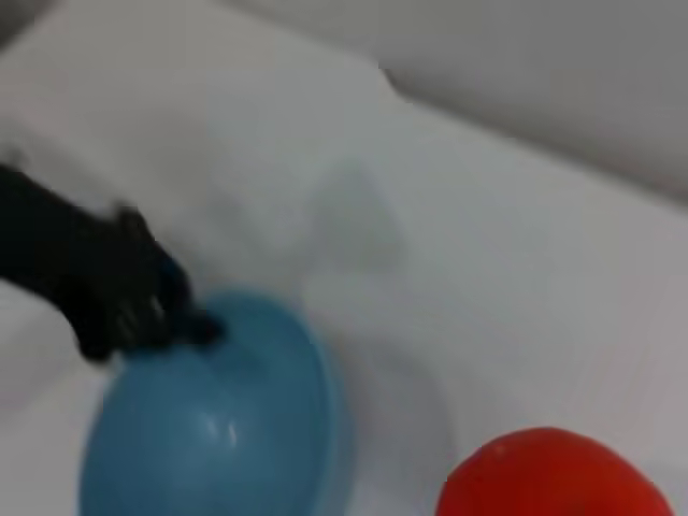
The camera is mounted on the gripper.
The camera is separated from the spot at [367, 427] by 14.7 inches.
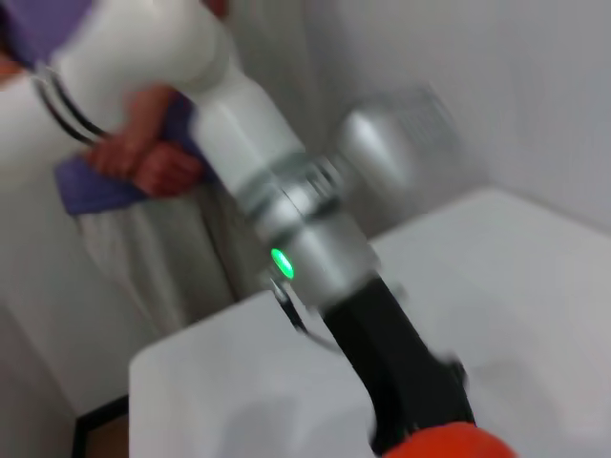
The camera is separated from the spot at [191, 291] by 43.8 inches.
